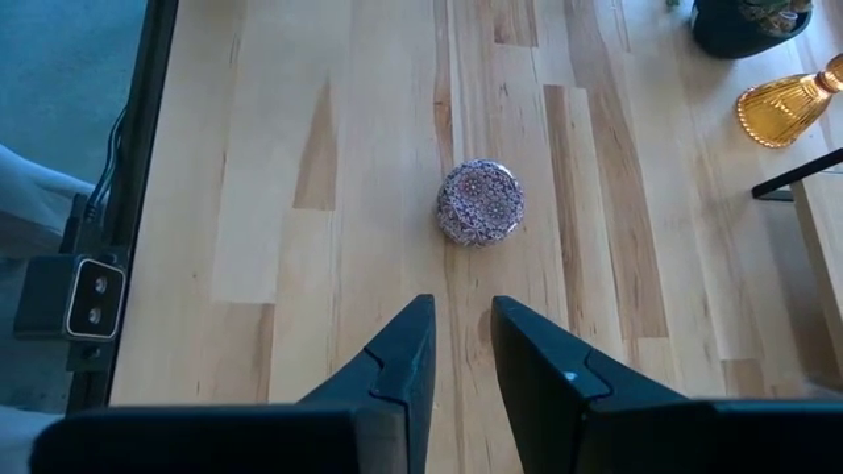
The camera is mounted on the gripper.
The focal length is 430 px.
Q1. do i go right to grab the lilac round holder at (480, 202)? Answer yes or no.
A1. yes

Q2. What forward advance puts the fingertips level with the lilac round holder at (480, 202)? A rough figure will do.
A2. 20 cm or so.

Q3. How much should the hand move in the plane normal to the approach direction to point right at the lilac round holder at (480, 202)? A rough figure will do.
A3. You'd move 2 cm to the right and 3 cm down.

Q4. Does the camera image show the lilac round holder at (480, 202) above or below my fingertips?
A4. The lilac round holder at (480, 202) appears above the fingertips in the camera image.

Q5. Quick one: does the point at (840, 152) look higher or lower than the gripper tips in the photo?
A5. In the photo, the point at (840, 152) appears higher than the gripper tips.

